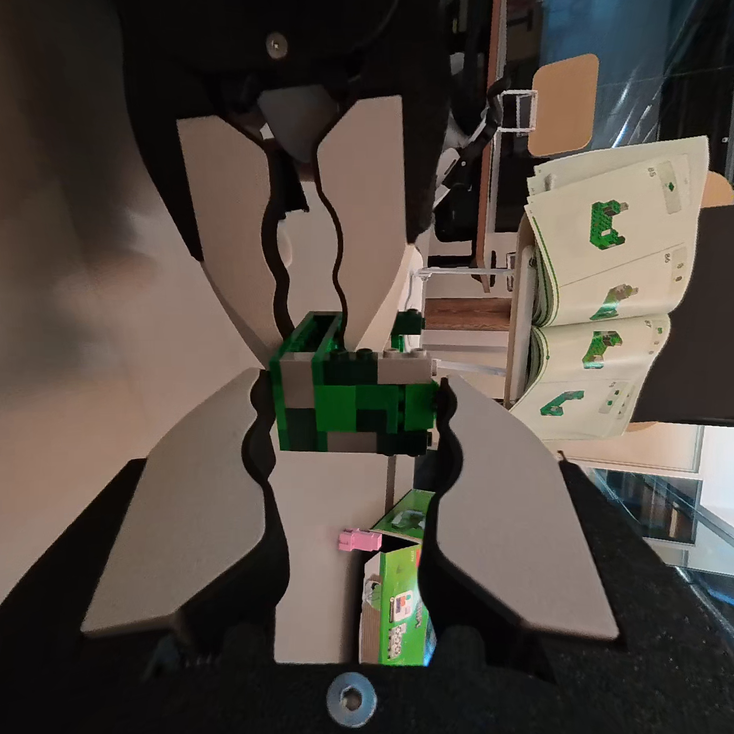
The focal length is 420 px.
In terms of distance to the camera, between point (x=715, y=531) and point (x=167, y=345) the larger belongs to point (x=715, y=531).
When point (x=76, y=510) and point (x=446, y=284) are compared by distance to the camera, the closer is point (x=76, y=510).
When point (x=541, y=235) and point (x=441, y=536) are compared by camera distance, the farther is point (x=541, y=235).
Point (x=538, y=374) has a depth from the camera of 20.9 inches.
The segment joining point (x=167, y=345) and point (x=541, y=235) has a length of 16.4 inches.
